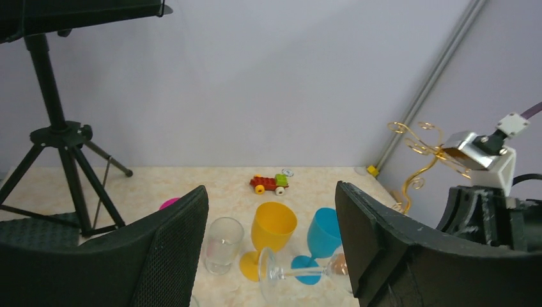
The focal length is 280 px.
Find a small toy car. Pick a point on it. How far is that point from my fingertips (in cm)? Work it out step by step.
Where the fingertips would meet: pixel (275, 189), depth ≈ 14.9 cm
Small toy car: pixel (264, 183), depth ≈ 81.9 cm
Forward = object depth - fingertip depth = 81.9 - 14.9 = 67.0 cm
Right of the fingertips ≈ -3.3 cm
Down from the fingertips ≈ 7.0 cm
Distance = √(forward² + right² + down²) = √(67.0² + (-3.3)² + 7.0²) = 67.4 cm
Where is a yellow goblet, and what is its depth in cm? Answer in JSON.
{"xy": [275, 220], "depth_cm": 56.7}
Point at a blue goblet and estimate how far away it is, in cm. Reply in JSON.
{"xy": [324, 241], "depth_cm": 54.0}
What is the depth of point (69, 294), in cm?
5.1
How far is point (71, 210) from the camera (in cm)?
59.9
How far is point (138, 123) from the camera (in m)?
0.694
